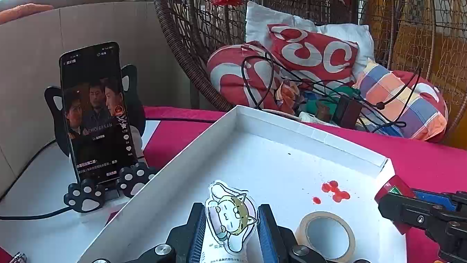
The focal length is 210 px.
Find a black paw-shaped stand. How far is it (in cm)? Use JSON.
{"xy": [133, 177], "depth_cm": 19.6}
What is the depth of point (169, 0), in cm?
34.2
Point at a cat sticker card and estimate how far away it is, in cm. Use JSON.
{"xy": [229, 207], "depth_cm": 11.9}
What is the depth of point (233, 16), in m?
0.667
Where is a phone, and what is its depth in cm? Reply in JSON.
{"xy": [95, 110], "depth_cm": 18.9}
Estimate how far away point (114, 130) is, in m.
0.200
